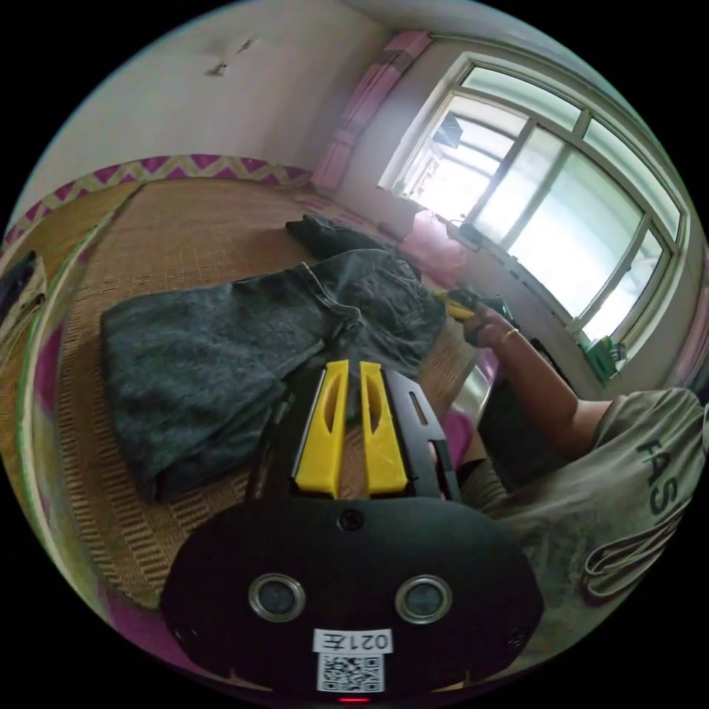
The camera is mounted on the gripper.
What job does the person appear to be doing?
They seem to be handling or folding clothes with hand-held grippers.
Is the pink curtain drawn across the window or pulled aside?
Pulled aside
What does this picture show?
A fisheye view from a gripper with yellow fingertips shows dark clothing on a woven mat near a bright window, with a person at the right.
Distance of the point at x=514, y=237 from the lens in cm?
136.9
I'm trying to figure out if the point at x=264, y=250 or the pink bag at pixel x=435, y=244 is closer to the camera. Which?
point at x=264, y=250
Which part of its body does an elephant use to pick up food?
An elephant picks up food with its trunk.
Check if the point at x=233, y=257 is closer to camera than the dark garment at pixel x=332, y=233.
yes
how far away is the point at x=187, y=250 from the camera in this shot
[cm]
41.9
